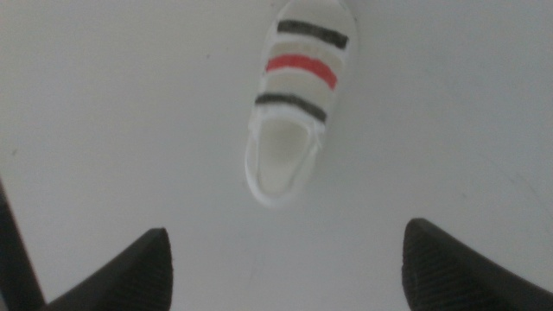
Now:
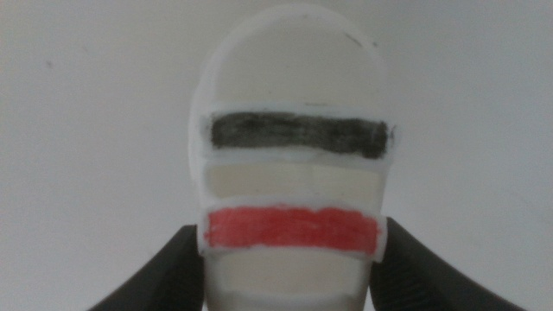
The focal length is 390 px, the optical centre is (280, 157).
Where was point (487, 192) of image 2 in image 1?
[487, 172]
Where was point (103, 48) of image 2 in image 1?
[245, 64]
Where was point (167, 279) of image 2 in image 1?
on the gripper
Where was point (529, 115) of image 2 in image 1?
[512, 117]
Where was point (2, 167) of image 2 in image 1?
[174, 131]
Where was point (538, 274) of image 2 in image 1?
[536, 245]
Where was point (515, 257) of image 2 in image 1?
[514, 227]
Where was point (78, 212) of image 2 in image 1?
[211, 164]
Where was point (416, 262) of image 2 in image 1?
on the gripper
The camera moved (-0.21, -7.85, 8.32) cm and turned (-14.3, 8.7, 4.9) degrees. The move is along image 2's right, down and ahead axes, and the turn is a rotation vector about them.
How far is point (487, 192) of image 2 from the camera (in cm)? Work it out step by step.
Same point in image 1: (487, 172)
Lens distortion: small
Without the rotation = (487, 172) rotated by (14.3, -8.7, -4.9) degrees = (417, 61)
Disparity in y = 61 - 192 = -131 px
Pixels from centre = 61 - 157 = -96 px
Depth = (focal length · move down - pixels from centre · move ahead) / disparity = (390 · (-7.85) - (-96) · 8.32) / (-131) = (-3061.5 - (-798.72)) / (-131) = -2262.78 / (-131) = 17.3 cm
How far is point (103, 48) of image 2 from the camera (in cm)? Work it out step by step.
Same point in image 1: (245, 64)
Lens distortion: small
Without the rotation = (245, 64) rotated by (14.3, -8.7, -4.9) degrees = (164, -46)
Disparity in y = -46 - 48 = -94 px
Pixels from centre = -46 - 157 = -203 px
Depth = (focal length · move down - pixels from centre · move ahead) / disparity = (390 · (-7.85) - (-203) · 8.32) / (-94) = (-3061.5 - (-1688.96)) / (-94) = -1372.54 / (-94) = 14.6 cm
